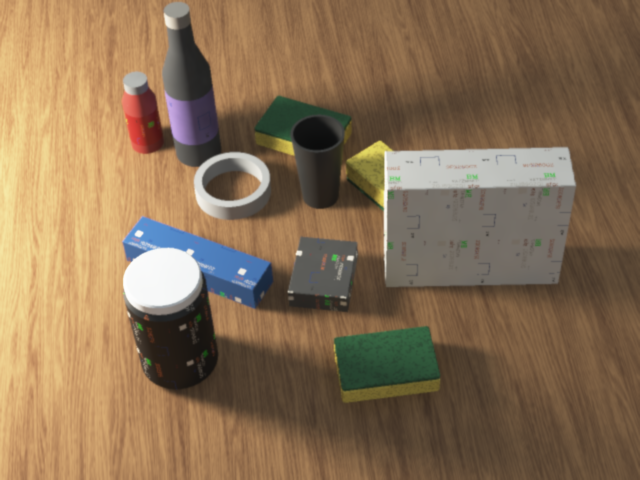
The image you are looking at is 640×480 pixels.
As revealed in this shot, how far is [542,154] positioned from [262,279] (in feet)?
1.14

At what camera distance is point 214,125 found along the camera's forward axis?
1.49 m

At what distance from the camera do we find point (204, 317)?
123.5cm

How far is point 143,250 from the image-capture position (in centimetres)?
139.0

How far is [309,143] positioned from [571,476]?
51.2cm

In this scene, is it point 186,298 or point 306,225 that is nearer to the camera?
point 186,298

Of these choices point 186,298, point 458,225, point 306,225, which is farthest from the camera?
point 306,225

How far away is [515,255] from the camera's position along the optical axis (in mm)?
1339

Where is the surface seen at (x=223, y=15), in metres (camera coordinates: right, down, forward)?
(-0.143, -0.332, 1.733)

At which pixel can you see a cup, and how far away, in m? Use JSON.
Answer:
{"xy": [319, 163], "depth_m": 1.398}

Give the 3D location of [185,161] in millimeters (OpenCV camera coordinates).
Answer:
(-175, -102, 1524)

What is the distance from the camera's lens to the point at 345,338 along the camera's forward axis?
51.20 inches

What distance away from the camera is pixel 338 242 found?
1396 millimetres

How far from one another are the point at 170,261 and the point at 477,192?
335 mm

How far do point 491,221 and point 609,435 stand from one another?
10.28 inches

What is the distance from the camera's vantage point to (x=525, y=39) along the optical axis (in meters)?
1.67

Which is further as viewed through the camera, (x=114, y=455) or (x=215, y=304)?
(x=215, y=304)

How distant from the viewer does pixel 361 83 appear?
1623 millimetres
